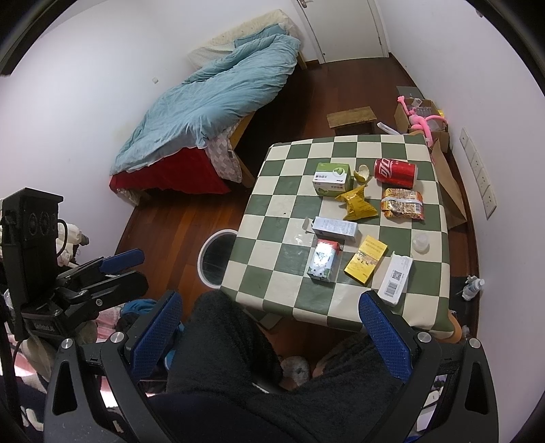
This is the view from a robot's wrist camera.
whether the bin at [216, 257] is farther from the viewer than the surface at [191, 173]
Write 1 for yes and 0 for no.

0

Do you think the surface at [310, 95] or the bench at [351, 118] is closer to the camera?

The bench at [351, 118]

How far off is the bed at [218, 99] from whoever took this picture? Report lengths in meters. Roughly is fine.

0.92 meters

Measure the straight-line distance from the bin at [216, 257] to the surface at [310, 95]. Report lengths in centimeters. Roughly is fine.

167 centimeters

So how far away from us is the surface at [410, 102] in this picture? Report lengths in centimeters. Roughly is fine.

89 centimeters

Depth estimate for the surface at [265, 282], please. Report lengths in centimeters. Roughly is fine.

50 centimeters

